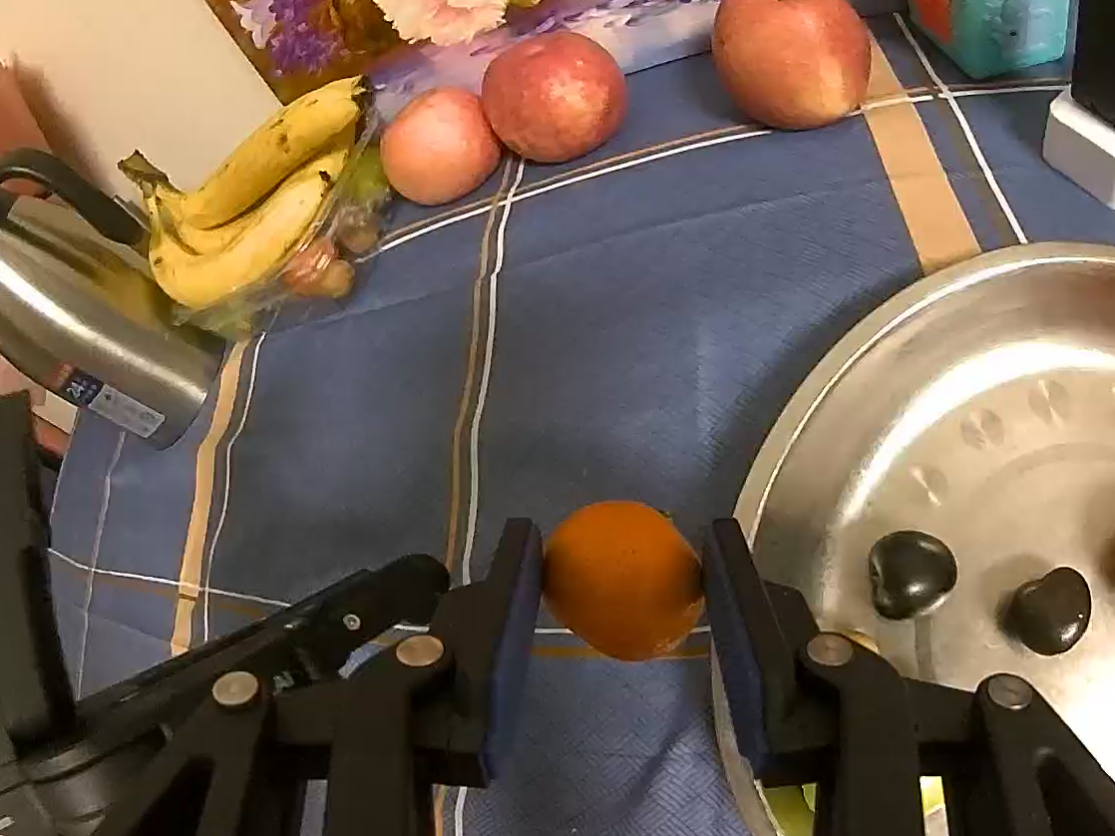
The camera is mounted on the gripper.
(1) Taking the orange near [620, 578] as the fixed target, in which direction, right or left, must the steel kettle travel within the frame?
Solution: right
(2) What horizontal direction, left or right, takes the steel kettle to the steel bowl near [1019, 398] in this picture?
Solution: right
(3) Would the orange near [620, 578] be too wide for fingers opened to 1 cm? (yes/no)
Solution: yes
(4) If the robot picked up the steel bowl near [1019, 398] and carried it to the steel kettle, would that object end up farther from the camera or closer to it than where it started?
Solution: farther
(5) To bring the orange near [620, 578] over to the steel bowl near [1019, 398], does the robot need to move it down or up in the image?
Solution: up
